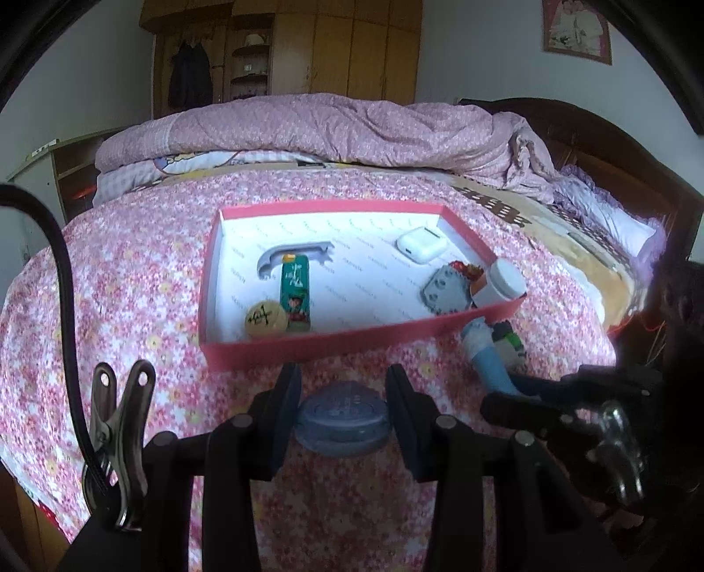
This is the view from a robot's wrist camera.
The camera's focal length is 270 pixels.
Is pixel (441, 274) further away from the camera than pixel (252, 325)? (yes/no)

Yes.

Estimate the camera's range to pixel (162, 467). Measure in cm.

5.3cm.

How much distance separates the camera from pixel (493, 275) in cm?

21.3cm.

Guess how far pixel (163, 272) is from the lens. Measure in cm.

22.3cm.

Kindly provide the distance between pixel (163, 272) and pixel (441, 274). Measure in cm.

27.9cm.

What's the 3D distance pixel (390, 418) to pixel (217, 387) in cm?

11.7cm.

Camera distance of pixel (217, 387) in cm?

15.9cm.

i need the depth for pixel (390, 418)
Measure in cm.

10.2cm.

